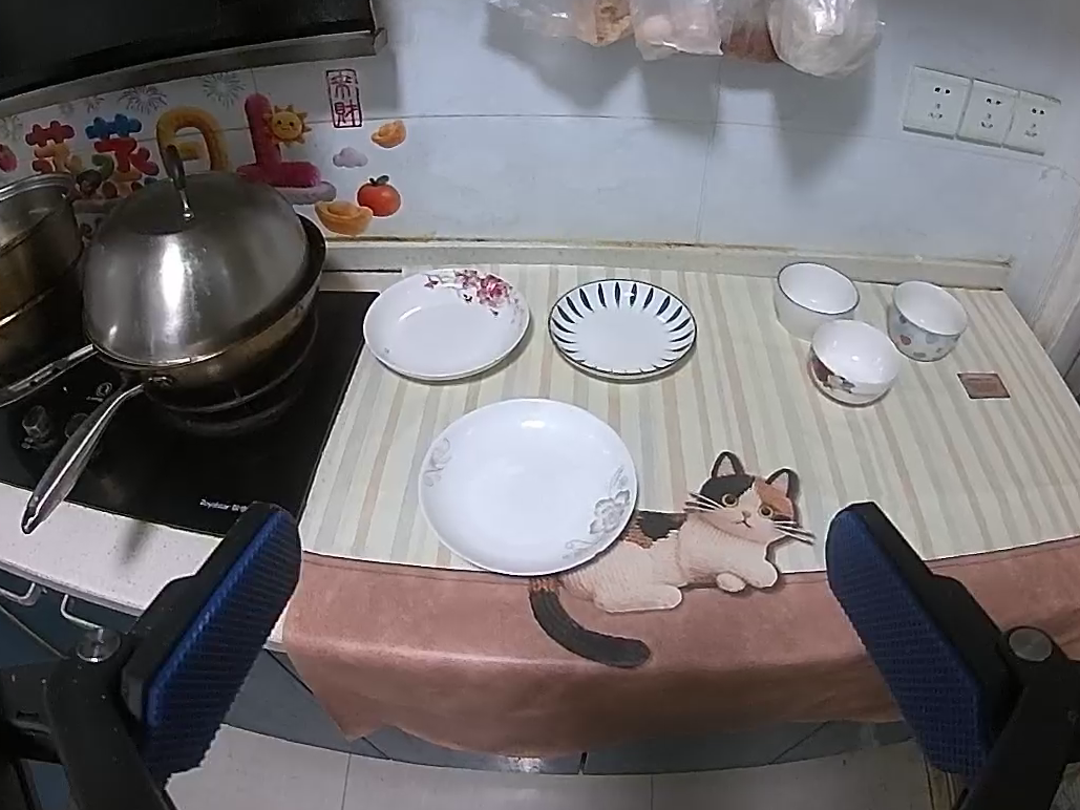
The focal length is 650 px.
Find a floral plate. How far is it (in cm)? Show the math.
Pixel: (446, 326)
Endpoints: (364, 330), (530, 321)
Size in pixels = √((530 - 364)² + (330 - 321)²) = 166 px
True size ≈ 21.1 cm
Depth = focal length × true size / size in pixels = 650 × 21.1 / 166 = 82.6 cm
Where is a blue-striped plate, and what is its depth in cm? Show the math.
Pixel: (622, 328)
Endpoints: (548, 324), (697, 336)
Size in pixels = √((697 - 548)² + (336 - 324)²) = 149 px
True size ≈ 18.7 cm
Depth = focal length × true size / size in pixels = 650 × 18.7 / 149 = 81.6 cm
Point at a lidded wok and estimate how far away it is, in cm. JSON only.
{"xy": [199, 290], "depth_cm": 56.2}
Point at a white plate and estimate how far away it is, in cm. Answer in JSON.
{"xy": [528, 484], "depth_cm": 63.6}
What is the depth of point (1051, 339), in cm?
81.4
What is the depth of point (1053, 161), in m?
0.755
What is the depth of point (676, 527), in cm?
59.6
